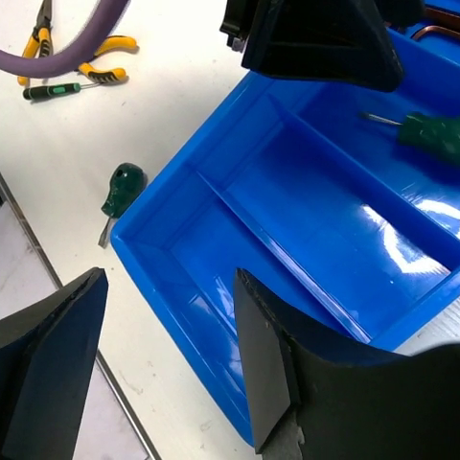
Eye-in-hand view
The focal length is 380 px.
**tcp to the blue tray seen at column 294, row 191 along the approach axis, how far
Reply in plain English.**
15.5cm from the fingertips.

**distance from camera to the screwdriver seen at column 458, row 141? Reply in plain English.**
It's 24.6cm away.

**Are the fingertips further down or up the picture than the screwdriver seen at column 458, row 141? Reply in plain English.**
In the picture, the fingertips appear further down.

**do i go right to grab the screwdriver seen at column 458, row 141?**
yes

